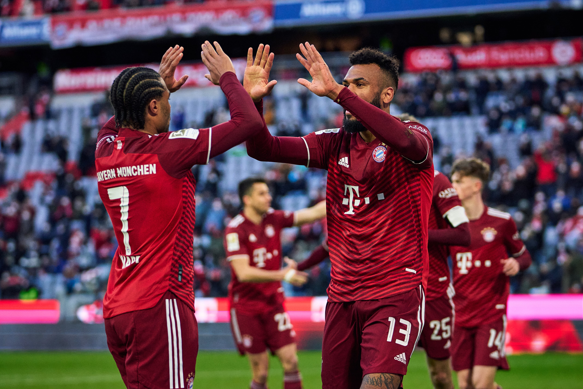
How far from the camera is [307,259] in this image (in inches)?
307

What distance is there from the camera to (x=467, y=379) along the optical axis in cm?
731

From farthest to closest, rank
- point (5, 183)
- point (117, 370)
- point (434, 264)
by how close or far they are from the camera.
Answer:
1. point (5, 183)
2. point (117, 370)
3. point (434, 264)

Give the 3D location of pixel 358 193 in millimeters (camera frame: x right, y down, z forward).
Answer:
(433, -5, 4739)

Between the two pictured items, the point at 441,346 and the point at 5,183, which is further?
the point at 5,183

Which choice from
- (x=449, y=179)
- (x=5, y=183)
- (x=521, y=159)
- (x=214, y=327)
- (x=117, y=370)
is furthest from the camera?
(x=5, y=183)

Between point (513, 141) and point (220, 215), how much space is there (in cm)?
1004

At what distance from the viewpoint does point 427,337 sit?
6812 millimetres

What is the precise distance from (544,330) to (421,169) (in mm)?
12853

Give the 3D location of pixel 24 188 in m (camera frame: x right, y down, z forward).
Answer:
(-10.36, -0.25, 28.23)

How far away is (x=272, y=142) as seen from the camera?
15.8 feet

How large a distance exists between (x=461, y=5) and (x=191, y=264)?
2615cm

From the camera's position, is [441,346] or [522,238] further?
[522,238]

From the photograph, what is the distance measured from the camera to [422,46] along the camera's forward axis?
3241 centimetres

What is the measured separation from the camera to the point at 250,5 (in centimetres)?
3006

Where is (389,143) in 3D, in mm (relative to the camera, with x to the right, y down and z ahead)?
(571, -300, 4289)

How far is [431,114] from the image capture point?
2698 centimetres

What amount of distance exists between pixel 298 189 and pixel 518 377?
11929mm

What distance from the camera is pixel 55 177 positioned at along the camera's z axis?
28220 millimetres

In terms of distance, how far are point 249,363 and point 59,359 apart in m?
4.53

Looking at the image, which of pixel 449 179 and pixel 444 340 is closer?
pixel 444 340

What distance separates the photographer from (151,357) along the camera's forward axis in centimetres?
411

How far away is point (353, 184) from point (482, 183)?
135 inches
